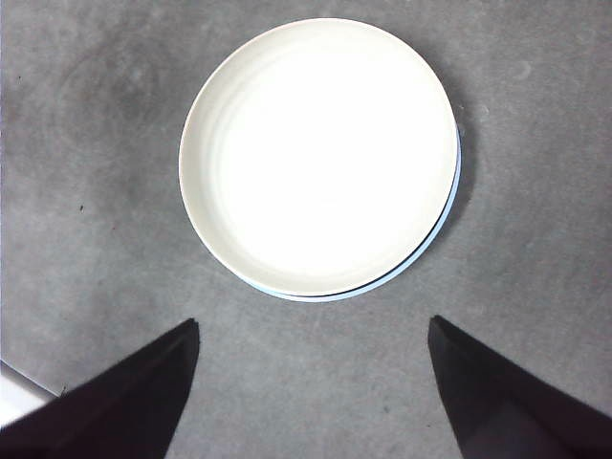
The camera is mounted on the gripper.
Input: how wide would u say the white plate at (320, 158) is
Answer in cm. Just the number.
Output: 20.5
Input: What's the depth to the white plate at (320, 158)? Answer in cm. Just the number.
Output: 34.1
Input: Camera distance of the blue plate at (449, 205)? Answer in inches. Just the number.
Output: 11.4
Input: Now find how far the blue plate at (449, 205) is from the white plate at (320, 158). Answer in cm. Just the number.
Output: 10.8
